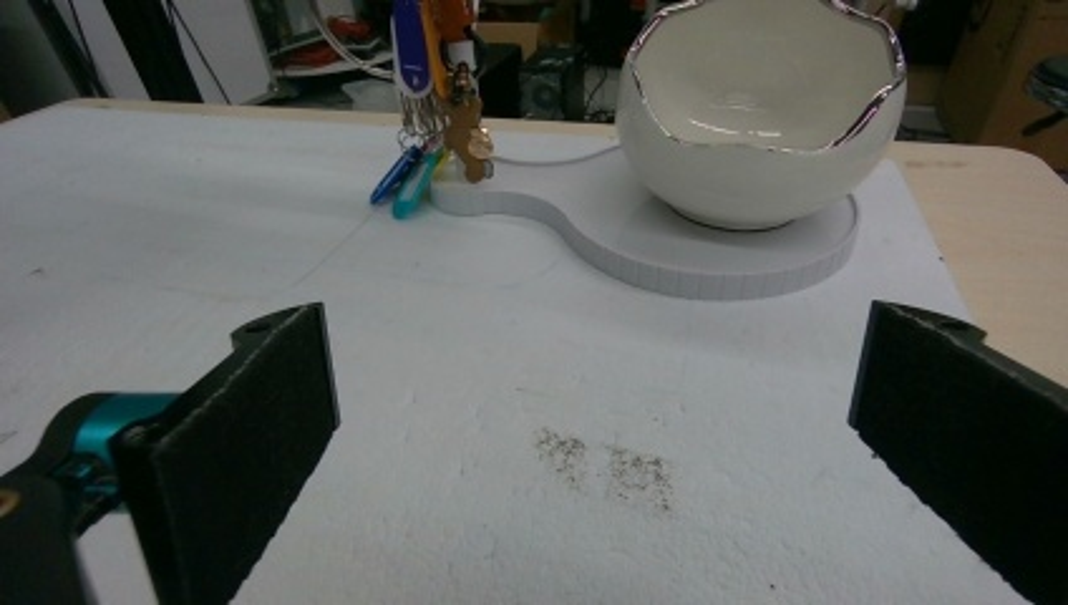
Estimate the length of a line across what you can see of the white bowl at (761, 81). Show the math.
Physical span ≈ 12.4 cm
Edges: (618, 114), (900, 114)
Span in pixels = 900 - 618 = 282 px
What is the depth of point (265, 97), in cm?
235.2
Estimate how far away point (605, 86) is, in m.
2.151
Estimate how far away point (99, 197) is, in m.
0.395
